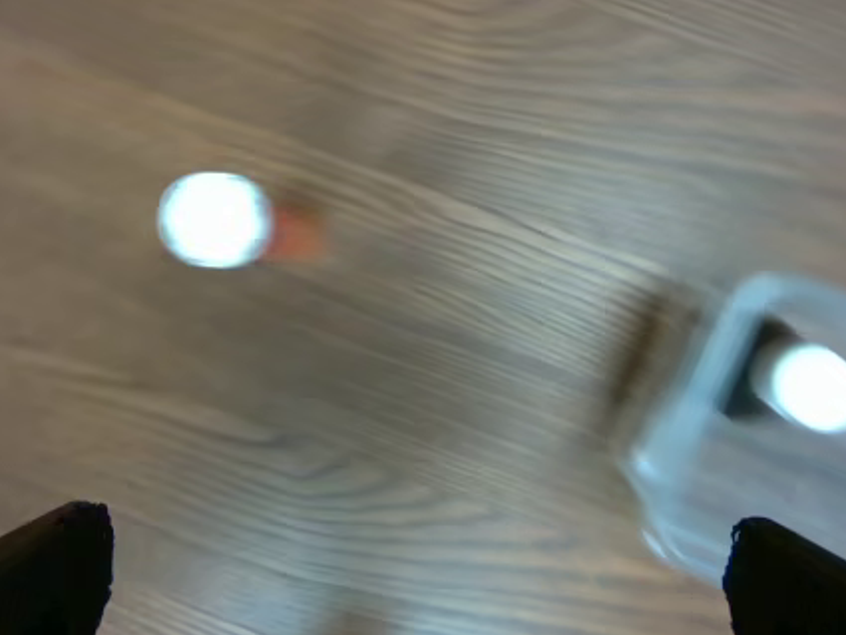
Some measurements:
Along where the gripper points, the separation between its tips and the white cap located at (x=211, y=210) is 15 cm.
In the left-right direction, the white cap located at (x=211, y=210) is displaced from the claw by 7 cm left.
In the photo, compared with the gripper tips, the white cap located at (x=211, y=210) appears higher.
